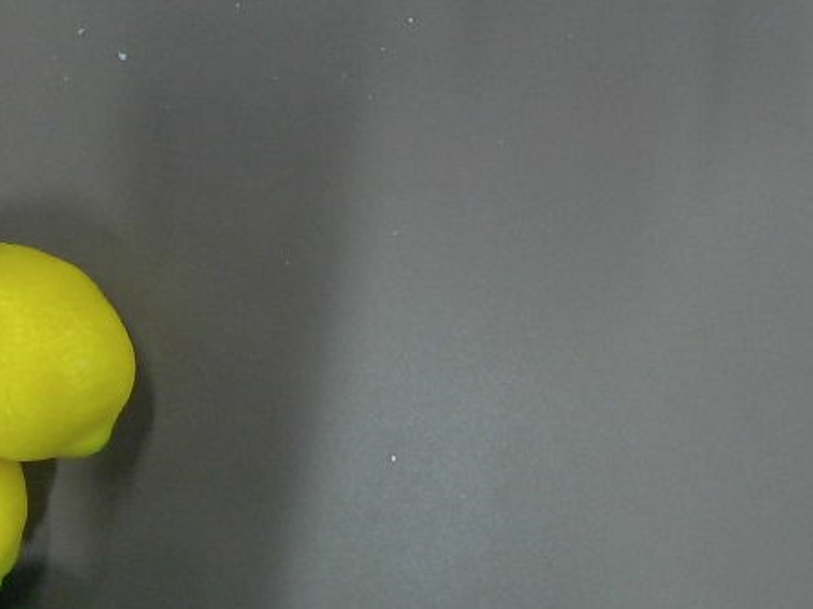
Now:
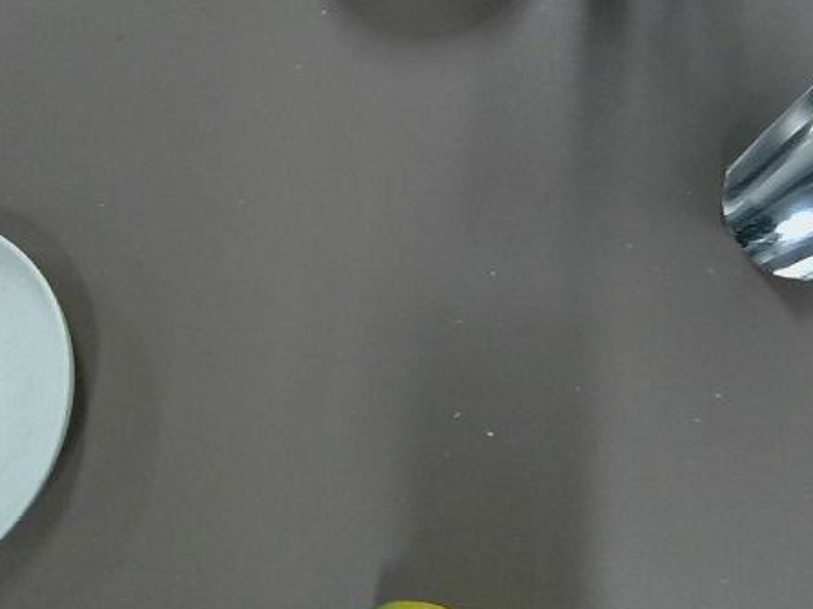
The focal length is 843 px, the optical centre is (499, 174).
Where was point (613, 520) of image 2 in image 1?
[273, 163]
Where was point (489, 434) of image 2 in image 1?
[122, 58]
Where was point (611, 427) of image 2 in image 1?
[277, 54]
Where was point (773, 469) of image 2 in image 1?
[469, 109]
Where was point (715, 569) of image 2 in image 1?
[389, 220]
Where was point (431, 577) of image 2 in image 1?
[46, 224]
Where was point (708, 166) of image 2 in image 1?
out of view
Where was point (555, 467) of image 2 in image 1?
[204, 100]
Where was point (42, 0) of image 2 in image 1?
out of view
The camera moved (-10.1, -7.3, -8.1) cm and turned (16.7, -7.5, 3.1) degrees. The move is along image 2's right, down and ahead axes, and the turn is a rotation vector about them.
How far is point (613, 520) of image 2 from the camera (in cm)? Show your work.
In image 1: (273, 163)
Lens distortion: small
Corrected for the turn = (273, 163) rotated by (-16.7, 7.5, -3.1) degrees = (388, 422)
Shift in x = 388 - 613 = -225 px
Pixels from centre = 388 - 499 = -111 px
Depth = (focal length * move right - pixels from centre * move ahead) / shift = (843 * (-10.1) - (-111) * (-8.1)) / (-225) = (-8514.3 - 899.1) / (-225) = -9413.4 / (-225) = 41.8 cm
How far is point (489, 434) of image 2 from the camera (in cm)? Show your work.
In image 1: (122, 58)
Lens distortion: small
Corrected for the turn = (122, 58) rotated by (-16.7, 7.5, -3.1) degrees = (248, 322)
Shift in x = 248 - 489 = -241 px
Pixels from centre = 248 - 499 = -251 px
Depth = (focal length * move right - pixels from centre * move ahead) / shift = (843 * (-10.1) - (-251) * (-8.1)) / (-241) = (-8514.3 - 2033.1) / (-241) = -10547.4 / (-241) = 43.8 cm
